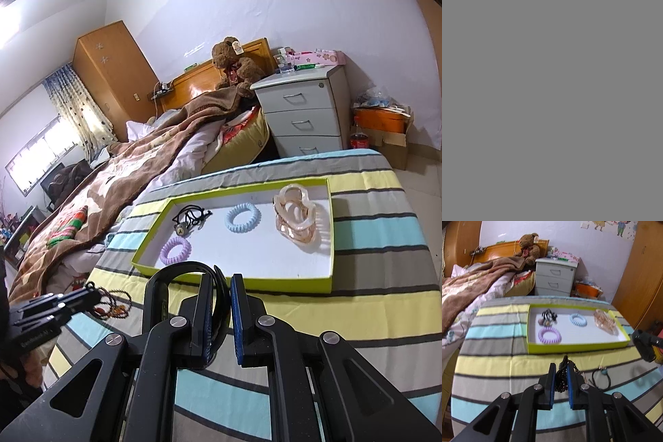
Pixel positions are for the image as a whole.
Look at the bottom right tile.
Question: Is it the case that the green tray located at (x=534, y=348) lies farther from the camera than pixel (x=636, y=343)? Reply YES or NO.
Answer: YES.

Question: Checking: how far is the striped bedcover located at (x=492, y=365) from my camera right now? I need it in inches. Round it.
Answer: That's 7 inches.

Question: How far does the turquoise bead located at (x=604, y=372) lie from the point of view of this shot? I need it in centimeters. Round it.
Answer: 20 centimeters, roughly.

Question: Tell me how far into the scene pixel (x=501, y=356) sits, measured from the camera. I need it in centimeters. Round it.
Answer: Roughly 21 centimeters.

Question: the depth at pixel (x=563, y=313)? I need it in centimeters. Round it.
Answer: 34 centimeters.

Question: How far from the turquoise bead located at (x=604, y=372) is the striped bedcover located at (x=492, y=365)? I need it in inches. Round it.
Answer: 9 inches

